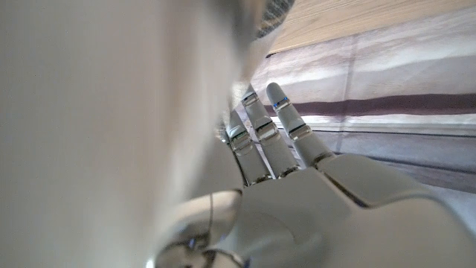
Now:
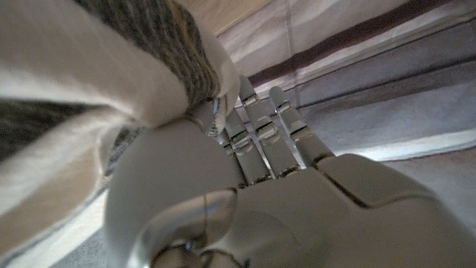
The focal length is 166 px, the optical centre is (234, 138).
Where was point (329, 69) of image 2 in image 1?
[380, 129]
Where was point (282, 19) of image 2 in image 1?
[344, 60]
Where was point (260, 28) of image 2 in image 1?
[319, 61]
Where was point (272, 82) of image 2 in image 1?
[317, 117]
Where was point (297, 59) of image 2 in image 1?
[350, 106]
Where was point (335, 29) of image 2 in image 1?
[399, 90]
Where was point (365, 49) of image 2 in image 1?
[427, 124]
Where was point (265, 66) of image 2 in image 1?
[314, 99]
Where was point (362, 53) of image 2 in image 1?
[423, 126]
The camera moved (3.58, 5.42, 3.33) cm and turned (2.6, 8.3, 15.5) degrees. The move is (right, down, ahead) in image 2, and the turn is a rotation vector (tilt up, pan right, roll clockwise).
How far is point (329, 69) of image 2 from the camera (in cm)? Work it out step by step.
Match in image 1: (380, 129)
Lens distortion: small, but non-square pixels can throw off triangulation
Depth by eye ~ 32.5 cm
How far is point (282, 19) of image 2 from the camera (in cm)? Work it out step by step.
Match in image 1: (344, 60)
Lens distortion: small, but non-square pixels can throw off triangulation
Depth by eye ~ 39.9 cm
